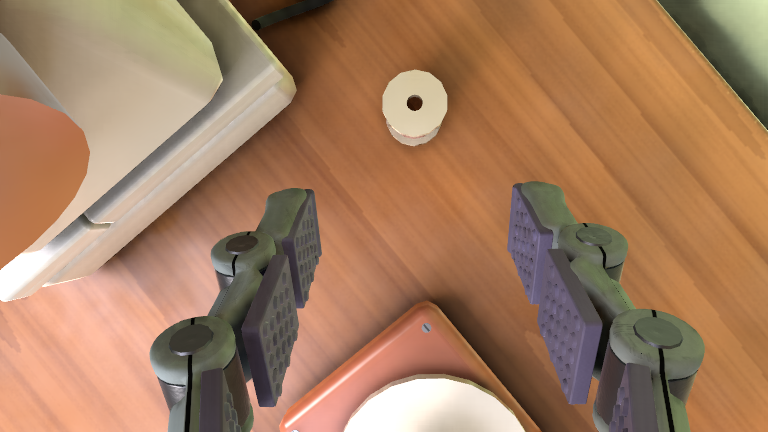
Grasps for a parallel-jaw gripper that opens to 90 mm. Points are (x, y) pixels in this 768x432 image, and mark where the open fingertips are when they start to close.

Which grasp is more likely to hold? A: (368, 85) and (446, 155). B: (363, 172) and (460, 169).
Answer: A

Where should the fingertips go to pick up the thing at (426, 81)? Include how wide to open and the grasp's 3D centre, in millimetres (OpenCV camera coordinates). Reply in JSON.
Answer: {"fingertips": [[365, 112], [462, 115]], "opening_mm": 53, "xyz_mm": [16, -55, 280]}

